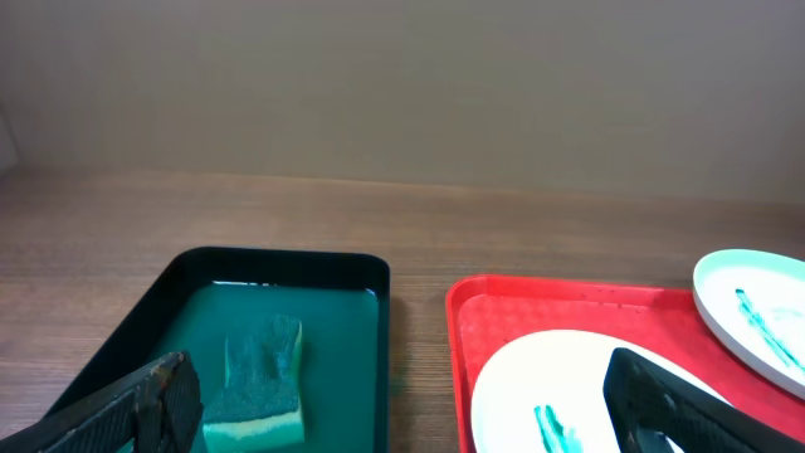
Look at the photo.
How far am I from the dark green tray at [222, 285], measured at the fingertips? Give it in centimetres. Answer in a sentence.

Distance from the claw tips to the dark green tray at [222, 285] is estimated at 32.9 cm.

The green sponge at [253, 415] is on the left or the right of the end effector? Answer in a sentence.

Relative to the gripper, the green sponge at [253, 415] is on the left.

Work out whether, in its camera frame, the gripper shifts up or down to point straight at the green sponge at [253, 415]. Answer in a sentence.

In the camera picture, the jaws need to travel toward the green sponge at [253, 415] by going down.

How far forward of the tool tip is the green sponge at [253, 415], along the tool axis? Give it in centimetres. Answer in a sentence.

The approach depth from the fingertips to the green sponge at [253, 415] is about 9.4 cm.

